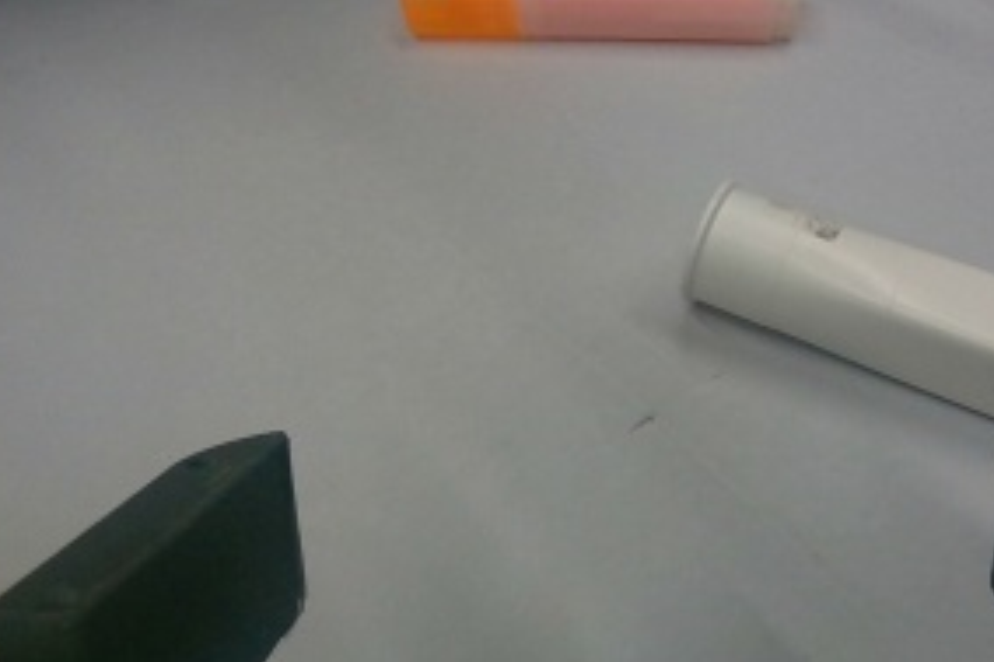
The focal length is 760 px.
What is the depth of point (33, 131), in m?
0.222
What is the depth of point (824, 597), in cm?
13.3
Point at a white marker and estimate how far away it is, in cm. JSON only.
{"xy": [939, 327], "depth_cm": 13.7}
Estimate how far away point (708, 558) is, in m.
0.139
